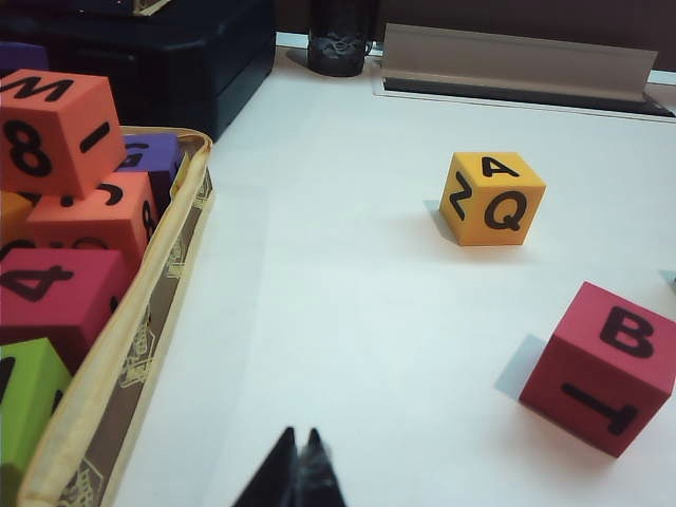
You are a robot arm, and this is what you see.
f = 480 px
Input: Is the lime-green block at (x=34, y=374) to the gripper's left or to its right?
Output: The answer is left.
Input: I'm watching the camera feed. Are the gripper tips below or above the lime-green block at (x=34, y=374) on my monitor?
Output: In the picture, the gripper tips are below the lime-green block at (x=34, y=374).
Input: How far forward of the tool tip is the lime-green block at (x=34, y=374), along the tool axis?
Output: 6.2cm or so.
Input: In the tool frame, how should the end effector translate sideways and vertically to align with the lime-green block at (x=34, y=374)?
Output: Shift 10.1cm to the left and 3.9cm down.
